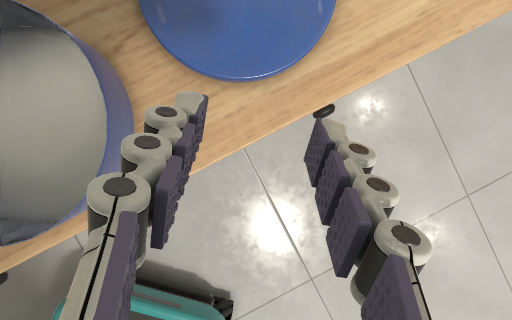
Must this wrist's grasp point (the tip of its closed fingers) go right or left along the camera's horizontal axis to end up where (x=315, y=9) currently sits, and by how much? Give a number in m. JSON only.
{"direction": "right", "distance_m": 0.058}

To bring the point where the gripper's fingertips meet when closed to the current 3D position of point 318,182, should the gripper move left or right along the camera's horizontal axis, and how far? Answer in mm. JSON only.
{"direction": "right", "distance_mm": 25}

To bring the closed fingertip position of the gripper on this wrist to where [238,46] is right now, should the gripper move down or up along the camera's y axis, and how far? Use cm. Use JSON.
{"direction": "up", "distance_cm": 10.6}

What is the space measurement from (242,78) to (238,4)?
7.1 centimetres

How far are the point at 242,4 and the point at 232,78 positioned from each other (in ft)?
0.234

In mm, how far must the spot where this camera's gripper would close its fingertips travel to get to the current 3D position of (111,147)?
198

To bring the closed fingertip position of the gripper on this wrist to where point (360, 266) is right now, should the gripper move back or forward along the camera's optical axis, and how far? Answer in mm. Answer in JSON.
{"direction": "back", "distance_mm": 43}

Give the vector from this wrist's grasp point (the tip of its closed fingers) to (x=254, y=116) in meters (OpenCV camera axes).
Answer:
(-0.002, -0.041, 0.235)

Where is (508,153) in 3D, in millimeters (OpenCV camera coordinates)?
(856, -22, 1255)

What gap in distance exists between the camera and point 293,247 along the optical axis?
121.8 centimetres

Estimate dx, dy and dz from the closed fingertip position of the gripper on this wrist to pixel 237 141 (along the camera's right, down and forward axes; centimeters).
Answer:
(-2.0, -1.5, 23.5)

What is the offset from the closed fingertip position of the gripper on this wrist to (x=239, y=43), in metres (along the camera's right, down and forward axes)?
(-0.017, -0.109, 0.212)

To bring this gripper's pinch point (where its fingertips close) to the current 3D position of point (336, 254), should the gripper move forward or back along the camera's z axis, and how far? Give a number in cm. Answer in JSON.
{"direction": "back", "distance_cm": 3.5}

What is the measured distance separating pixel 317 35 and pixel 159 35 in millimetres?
154

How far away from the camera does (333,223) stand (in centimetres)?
12.0

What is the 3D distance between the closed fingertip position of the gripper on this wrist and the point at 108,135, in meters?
0.187

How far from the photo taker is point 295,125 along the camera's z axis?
119.4cm

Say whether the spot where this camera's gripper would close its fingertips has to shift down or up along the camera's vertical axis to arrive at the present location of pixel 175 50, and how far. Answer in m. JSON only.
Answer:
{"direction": "up", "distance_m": 0.101}

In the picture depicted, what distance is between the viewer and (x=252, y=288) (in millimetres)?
1216

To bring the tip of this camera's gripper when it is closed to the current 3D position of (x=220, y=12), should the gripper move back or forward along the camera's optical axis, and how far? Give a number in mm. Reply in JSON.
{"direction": "forward", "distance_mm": 208}
